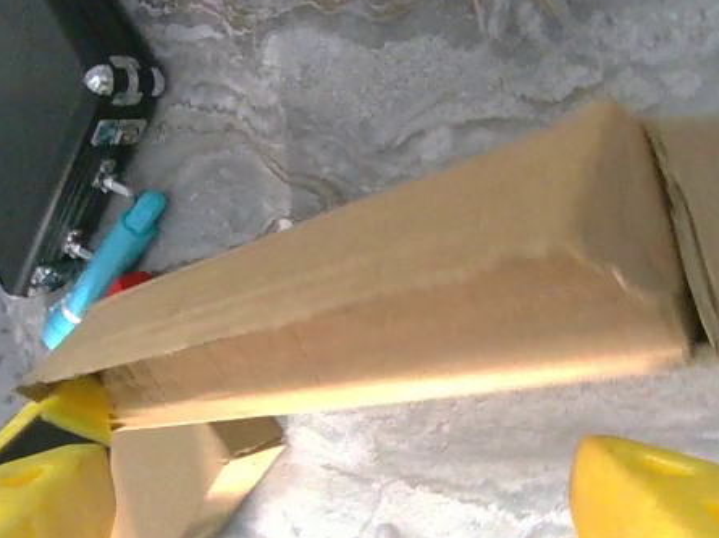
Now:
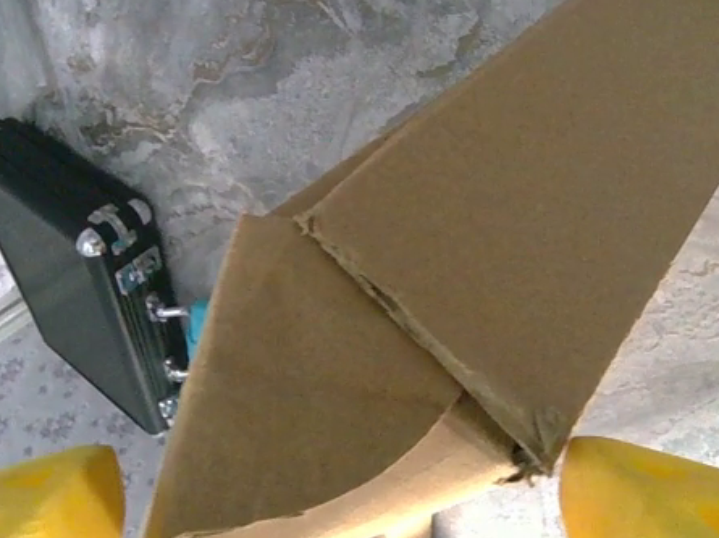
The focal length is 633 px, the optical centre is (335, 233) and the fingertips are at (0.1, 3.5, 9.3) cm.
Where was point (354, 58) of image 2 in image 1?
[474, 58]
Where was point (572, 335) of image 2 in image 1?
out of view
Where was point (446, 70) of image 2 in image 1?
[548, 105]
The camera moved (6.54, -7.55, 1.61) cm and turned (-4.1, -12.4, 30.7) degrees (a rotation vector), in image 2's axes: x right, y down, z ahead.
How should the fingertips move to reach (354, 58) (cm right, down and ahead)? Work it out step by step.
Match in image 1: (474, 58)
Lens distortion: small
With the camera's turn undone = (474, 58) rotated by (4.1, 12.4, -30.7) degrees = (491, -90)
Disparity in y = -90 − 58 = -148 px
Pixels from centre = -90 − 233 = -323 px
Depth = (focal length × move down − pixels from centre × move ahead) ÷ disparity = (633 × (-7.55) − (-323) × 1.61) ÷ (-148) = (-4779.15 − (-520.03)) ÷ (-148) = -4259.12 ÷ (-148) = 28.8 cm
Right of the camera = (x − centre x) × depth ÷ focal length = (354 − 335) × 28.8 ÷ 633 = 0.9 cm
Down from the camera = (y − centre y) × depth ÷ focal length = (58 − 233) × 28.8 ÷ 633 = -8.0 cm
From the fingertips = (right, down, depth) − fingertips = (0.9, -8.0, 28.8) − (0.1, 3.5, 9.3) = (0.8, -11.5, 19.5) cm
Between the fingers? no
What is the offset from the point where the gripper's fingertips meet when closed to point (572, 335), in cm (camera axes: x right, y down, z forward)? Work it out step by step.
Match in image 1: out of view, so can't triangulate
Estimated depth ≈ 9.9 cm
Right of the camera = (x − centre x) × depth ÷ focal length = (572 − 335) × 9.9 ÷ 633 = 3.7 cm
Down from the camera = (y − centre y) × depth ÷ focal length = (335 − 233) × 9.9 ÷ 633 = 1.6 cm
From the fingertips = (right, down, depth) − fingertips = (3.7, 1.6, 9.9) − (0.1, 3.5, 9.3) = (3.6, -1.9, 0.6) cm
Between the fingers? maybe
